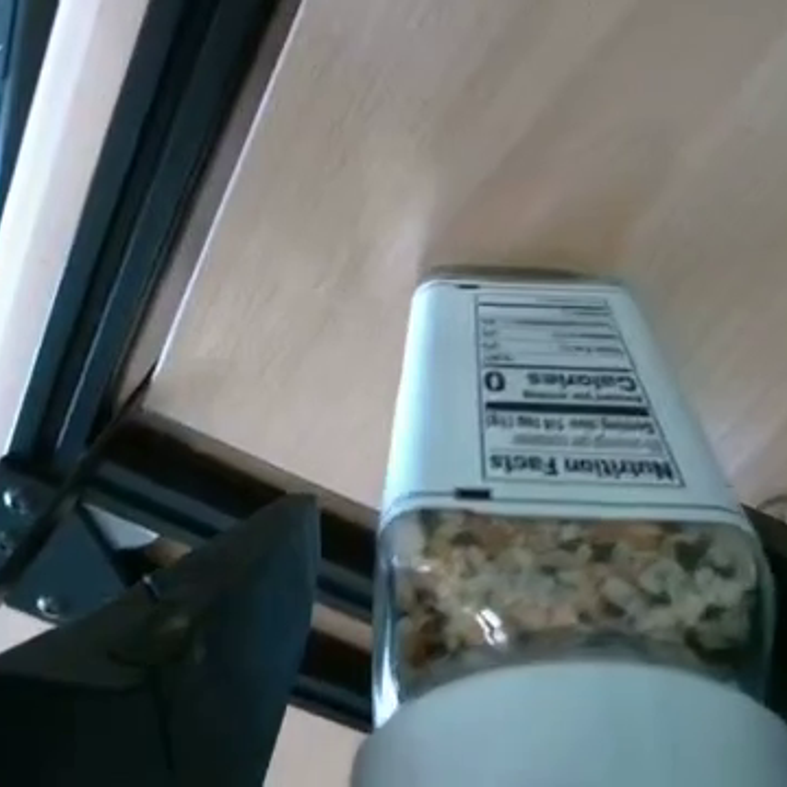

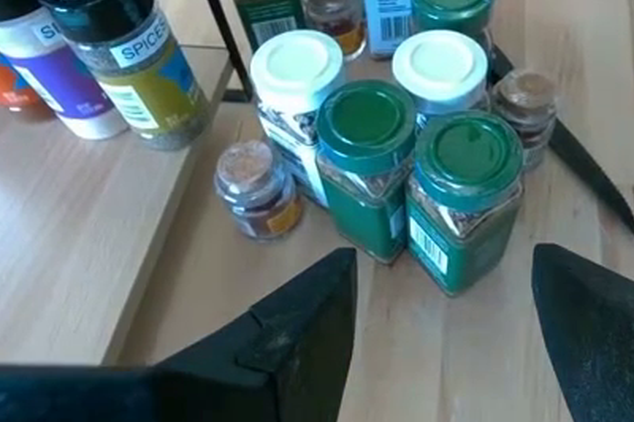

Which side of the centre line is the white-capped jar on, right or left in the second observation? right
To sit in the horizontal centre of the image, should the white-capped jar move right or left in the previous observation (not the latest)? left
